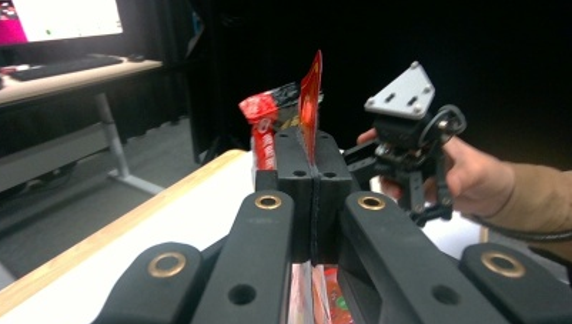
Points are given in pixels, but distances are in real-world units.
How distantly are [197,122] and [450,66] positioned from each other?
1.17 m

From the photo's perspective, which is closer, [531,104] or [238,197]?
[238,197]

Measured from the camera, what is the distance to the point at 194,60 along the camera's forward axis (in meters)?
1.45

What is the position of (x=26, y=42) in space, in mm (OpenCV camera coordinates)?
(-1143, -528, 1341)

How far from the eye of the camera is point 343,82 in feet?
4.03

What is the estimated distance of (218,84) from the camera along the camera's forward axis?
149.4cm

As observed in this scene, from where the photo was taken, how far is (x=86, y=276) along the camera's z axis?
43.4 centimetres

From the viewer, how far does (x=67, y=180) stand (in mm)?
1939

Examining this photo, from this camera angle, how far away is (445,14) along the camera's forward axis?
36.89 inches

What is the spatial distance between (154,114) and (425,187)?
2.64m

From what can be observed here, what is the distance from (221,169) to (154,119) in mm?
2139

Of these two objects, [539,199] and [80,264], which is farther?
[80,264]

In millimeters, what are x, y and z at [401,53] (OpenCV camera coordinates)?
(391, -368, 1058)

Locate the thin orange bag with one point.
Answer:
[308,102]

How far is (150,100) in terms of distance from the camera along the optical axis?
2521 mm

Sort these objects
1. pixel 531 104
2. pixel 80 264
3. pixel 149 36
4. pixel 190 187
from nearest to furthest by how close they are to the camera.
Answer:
pixel 80 264, pixel 190 187, pixel 531 104, pixel 149 36

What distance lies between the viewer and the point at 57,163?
5.214ft

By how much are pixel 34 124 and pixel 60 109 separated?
0.568ft
